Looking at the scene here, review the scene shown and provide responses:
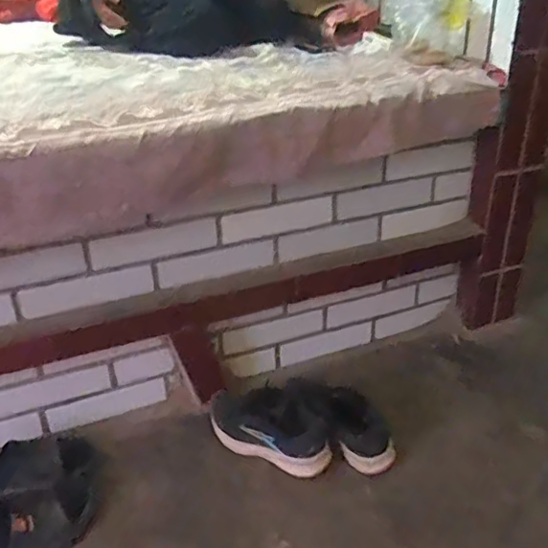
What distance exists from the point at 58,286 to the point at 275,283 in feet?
1.348

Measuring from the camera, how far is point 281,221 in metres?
1.112

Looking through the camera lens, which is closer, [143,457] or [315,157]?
[315,157]

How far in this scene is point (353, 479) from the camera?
1015 millimetres

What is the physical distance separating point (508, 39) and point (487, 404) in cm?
74.3

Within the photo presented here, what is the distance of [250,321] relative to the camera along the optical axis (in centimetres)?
117.5

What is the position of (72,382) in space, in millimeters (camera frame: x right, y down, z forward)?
(-389, 210, 1094)

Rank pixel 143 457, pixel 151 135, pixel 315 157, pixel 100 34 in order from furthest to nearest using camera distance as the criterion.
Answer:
pixel 100 34, pixel 143 457, pixel 315 157, pixel 151 135

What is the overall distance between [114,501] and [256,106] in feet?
2.413

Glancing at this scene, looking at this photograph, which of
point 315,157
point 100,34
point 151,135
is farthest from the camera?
point 100,34

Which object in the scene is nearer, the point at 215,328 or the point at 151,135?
the point at 151,135

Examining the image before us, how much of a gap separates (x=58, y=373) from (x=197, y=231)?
38.1cm

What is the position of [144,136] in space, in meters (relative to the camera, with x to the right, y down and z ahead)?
(-0.200, -0.212, 0.866)

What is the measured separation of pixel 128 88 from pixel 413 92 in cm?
53.2

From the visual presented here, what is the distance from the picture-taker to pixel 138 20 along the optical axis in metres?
1.386

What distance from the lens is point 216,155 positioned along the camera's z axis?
92.1cm

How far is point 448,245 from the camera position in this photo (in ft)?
4.129

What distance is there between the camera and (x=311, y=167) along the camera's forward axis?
102.4 centimetres

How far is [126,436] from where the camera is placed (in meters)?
1.143

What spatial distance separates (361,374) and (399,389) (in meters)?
0.088

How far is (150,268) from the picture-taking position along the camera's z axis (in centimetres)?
103.8

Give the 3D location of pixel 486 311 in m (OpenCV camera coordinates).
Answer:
(0.507, 0.090, 1.363)

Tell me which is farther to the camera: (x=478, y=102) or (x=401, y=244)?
(x=401, y=244)
